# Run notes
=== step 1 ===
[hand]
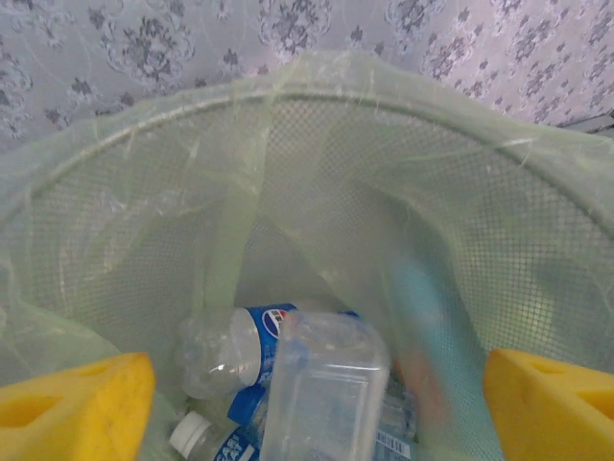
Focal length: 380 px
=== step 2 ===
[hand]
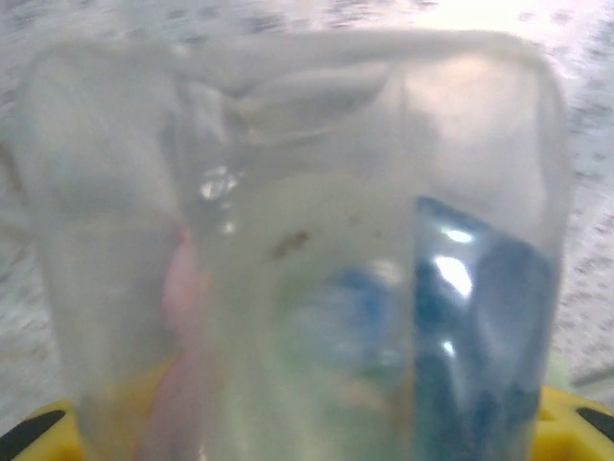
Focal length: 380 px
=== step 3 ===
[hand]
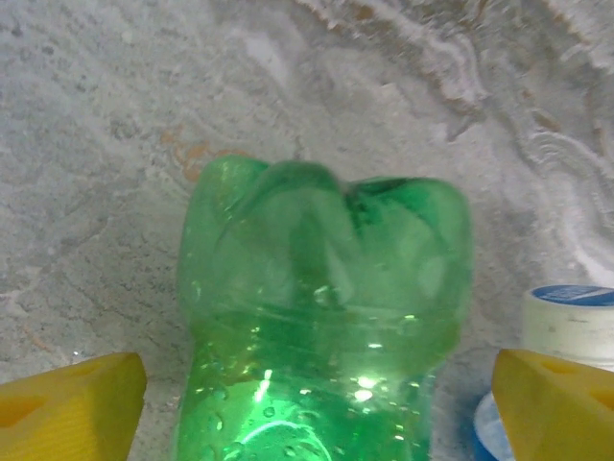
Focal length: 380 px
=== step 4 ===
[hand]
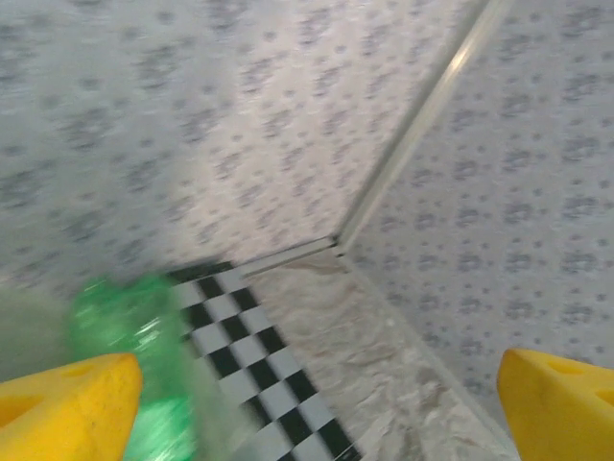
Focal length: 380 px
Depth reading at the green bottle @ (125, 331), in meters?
Estimated at 0.190 m.
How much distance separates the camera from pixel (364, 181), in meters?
The camera is 0.796 m from pixel (364, 181).
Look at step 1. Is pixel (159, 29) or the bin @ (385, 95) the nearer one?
I'd say the bin @ (385, 95).
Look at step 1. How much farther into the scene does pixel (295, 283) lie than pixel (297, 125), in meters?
By about 0.103 m.
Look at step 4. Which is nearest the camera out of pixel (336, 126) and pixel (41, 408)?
Pixel (41, 408), by the look of it.
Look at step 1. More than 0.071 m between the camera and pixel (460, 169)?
Yep.
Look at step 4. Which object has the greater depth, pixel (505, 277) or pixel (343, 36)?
It's pixel (505, 277).
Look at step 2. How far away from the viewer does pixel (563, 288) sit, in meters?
Approximately 0.618 m.
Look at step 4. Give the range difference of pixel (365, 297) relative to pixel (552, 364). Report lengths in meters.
Looks like 0.690 m.
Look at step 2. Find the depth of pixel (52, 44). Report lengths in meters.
It's about 0.423 m away.
